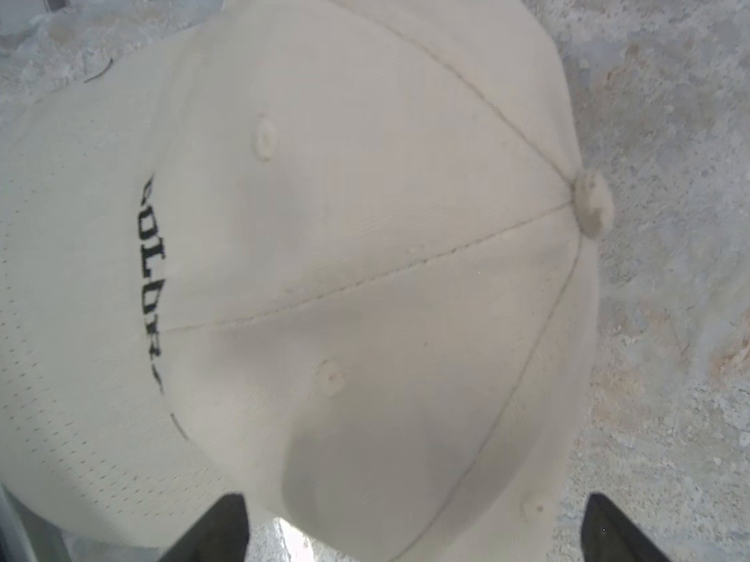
- Holding the fabric near x=264, y=259 in place, would the gripper need a rightward shift to come in line with it? Reply YES or NO.
- NO
- With a forward move of 2.1 cm, do the fingertips end up short of where they'd be level with the fabric near x=264, y=259? Reply YES or NO.
- YES
